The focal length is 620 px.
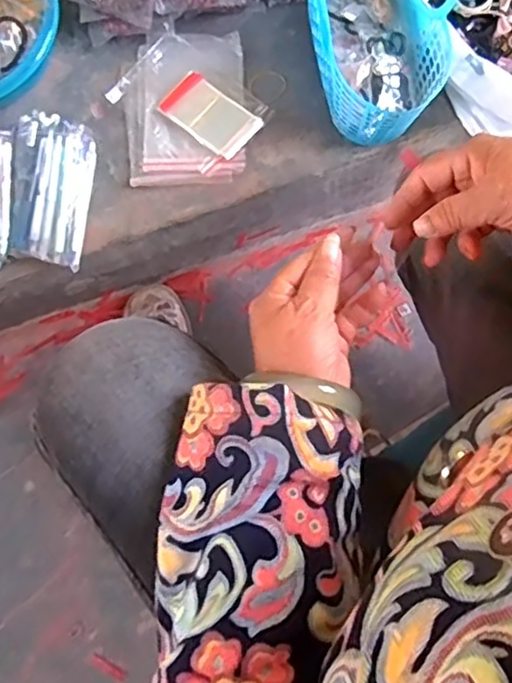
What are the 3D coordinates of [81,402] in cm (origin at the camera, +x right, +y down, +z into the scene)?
(-10.3, 3.3, 39.7)

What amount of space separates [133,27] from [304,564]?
0.659 m

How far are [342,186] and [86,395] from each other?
1.647 feet

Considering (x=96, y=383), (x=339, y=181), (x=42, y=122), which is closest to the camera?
(x=96, y=383)

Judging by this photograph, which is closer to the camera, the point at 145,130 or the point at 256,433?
the point at 256,433

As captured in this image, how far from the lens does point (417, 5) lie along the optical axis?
0.601m

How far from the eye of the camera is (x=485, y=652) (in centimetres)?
21.7

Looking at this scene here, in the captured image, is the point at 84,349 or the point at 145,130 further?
the point at 145,130

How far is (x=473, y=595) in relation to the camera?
23.5cm

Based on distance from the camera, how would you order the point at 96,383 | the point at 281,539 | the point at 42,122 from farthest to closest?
1. the point at 42,122
2. the point at 96,383
3. the point at 281,539

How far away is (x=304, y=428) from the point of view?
352 mm

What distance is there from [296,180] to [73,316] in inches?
15.36

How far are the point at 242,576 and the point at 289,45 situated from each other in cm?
63.5

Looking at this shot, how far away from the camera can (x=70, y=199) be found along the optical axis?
27.92 inches

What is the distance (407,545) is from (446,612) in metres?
0.058

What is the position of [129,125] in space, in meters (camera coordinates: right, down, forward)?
(-0.155, -0.266, 0.745)

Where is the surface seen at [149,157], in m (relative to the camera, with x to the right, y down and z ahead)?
(-0.127, -0.221, 0.728)

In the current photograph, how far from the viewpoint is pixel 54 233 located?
701mm

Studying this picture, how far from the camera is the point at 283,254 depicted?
89.9 centimetres

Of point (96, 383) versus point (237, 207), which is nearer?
point (96, 383)

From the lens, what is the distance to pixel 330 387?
1.224ft

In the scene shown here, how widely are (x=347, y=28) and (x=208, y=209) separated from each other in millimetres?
271

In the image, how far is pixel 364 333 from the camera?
87.0 centimetres
